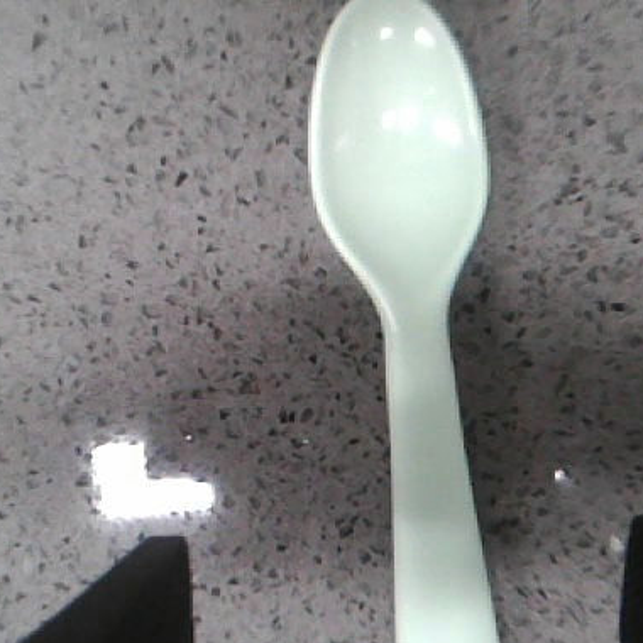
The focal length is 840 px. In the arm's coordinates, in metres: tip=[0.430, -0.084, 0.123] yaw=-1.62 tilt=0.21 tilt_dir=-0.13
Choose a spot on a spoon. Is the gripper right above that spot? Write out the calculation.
Spoon: at (398, 151)
Spot straight below the gripper: (397, 493)
Offset right in the picture ≈ -0.001 m
Offset up in the picture ≈ 0.063 m
Picture right, in the arm's axes = (cos(yaw), sin(yaw)) = (cos(-1.62), sin(-1.62)) = (-0.049, -0.999)
Picture up, in the arm's axes = (-sin(yaw), cos(yaw)) = (0.999, -0.049)
Move = offset right · picture right + offset up · picture up = -0.001 · (-0.049, -0.999) + 0.063 · (0.999, -0.049) = (0.063, -0.002) m
Target = tip + move = (0.430, -0.084) + (0.063, -0.002) = (0.493, -0.086) m
Length of the move = √(0.063² + (-0.002)²) = 0.063 m
Lined up (within 0.02 m)? 0.063 ≥ 0.02, so no
